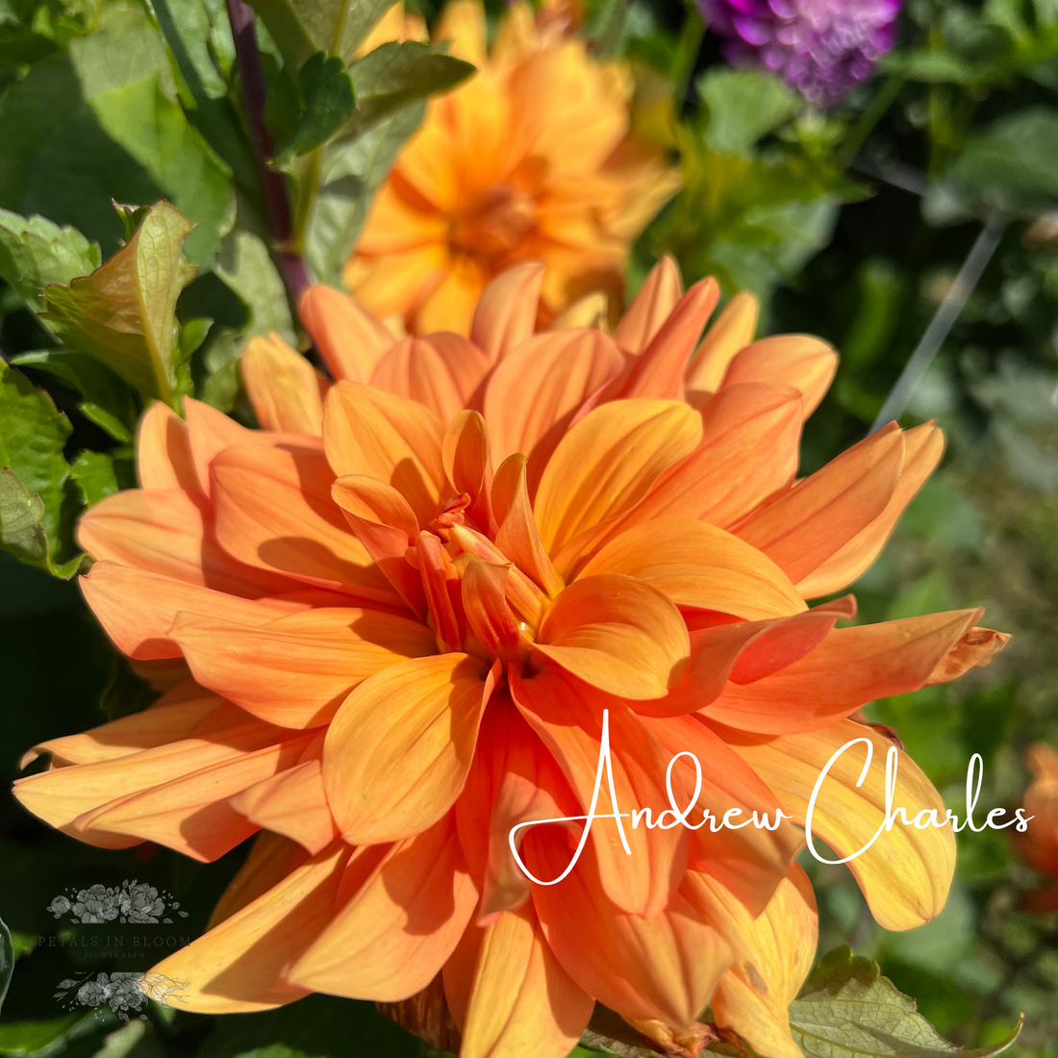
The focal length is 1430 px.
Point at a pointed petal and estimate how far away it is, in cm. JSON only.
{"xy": [843, 675], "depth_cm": 26.4}
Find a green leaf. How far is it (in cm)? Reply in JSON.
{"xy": [131, 306], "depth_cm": 28.5}
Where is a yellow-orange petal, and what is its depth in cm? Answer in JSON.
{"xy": [297, 659], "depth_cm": 27.0}
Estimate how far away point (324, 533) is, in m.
0.297
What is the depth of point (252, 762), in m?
0.271
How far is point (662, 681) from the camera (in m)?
0.257
